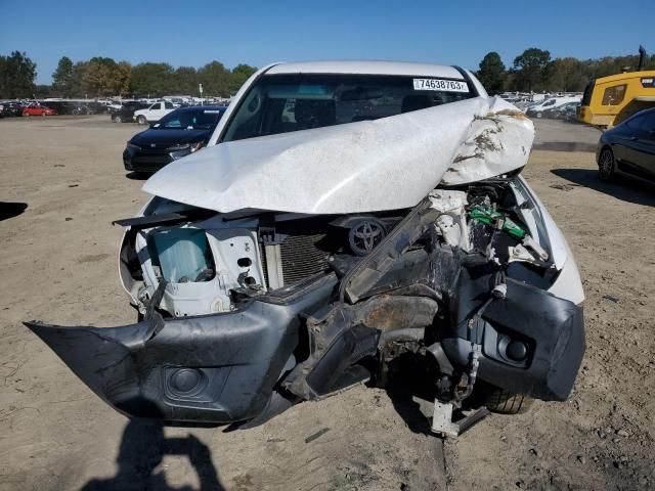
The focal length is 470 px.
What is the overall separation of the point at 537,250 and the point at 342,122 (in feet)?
5.39

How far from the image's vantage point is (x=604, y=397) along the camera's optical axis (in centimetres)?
286

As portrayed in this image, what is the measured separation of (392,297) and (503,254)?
830 millimetres

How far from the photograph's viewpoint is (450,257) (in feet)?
7.45

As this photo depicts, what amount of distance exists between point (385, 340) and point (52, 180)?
10.5 metres

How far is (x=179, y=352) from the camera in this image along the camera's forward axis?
185cm

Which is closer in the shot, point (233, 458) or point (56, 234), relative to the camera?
point (233, 458)

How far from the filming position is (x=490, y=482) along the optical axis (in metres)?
2.26

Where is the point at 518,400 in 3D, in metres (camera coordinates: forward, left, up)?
(2.53, -1.03, -0.83)

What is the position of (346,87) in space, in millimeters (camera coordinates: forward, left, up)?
(3525, -142, 1185)

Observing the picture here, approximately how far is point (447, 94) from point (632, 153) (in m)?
6.74

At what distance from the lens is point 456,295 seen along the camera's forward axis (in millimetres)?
2100

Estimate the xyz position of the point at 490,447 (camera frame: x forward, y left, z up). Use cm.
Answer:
(248, -86, -107)

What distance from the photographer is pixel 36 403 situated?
2.85 meters

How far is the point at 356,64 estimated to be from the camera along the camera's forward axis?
3766 millimetres

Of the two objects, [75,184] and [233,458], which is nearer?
[233,458]

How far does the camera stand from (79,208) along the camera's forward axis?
779cm

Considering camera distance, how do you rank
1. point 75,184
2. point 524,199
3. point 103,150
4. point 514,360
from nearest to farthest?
point 514,360
point 524,199
point 75,184
point 103,150

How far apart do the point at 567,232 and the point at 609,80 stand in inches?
396

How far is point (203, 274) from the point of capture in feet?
7.83

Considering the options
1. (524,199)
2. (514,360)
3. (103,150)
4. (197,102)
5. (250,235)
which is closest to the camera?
(514,360)

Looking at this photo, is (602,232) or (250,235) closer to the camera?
(250,235)

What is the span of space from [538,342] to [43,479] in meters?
2.37
